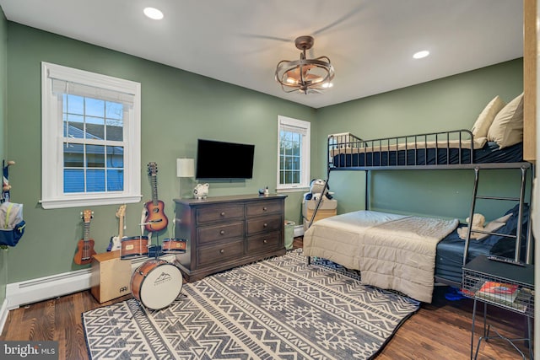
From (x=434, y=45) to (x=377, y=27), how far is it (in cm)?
80

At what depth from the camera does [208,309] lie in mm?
2273

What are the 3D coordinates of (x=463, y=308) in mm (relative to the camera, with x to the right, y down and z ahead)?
(1832, 1213, 2379)

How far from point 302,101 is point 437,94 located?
2168mm

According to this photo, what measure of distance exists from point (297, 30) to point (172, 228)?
2.73 meters

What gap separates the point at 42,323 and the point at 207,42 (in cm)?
295

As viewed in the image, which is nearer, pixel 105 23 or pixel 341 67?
pixel 105 23

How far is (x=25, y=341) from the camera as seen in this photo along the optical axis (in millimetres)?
1843

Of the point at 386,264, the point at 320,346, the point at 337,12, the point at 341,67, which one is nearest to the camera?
the point at 320,346

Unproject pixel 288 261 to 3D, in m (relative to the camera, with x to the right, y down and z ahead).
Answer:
(0.27, 1.14, 3.52)

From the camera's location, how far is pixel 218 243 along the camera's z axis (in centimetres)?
311

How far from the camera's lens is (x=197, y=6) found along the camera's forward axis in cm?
209

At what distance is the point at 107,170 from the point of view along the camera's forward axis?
2.87 metres

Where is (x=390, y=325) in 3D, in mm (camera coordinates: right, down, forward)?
(983, 1187, 2057)

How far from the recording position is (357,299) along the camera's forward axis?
97.6 inches

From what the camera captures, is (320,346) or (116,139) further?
(116,139)

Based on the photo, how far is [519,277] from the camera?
61.2 inches

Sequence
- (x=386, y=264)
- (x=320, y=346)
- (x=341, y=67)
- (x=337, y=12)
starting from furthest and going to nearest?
(x=341, y=67) > (x=386, y=264) > (x=337, y=12) > (x=320, y=346)

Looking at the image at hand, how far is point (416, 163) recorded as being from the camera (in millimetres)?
2803

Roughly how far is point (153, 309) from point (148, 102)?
7.57ft

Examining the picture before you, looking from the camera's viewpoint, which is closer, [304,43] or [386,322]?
[386,322]

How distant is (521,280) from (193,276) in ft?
9.17

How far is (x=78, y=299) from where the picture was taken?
2467 millimetres
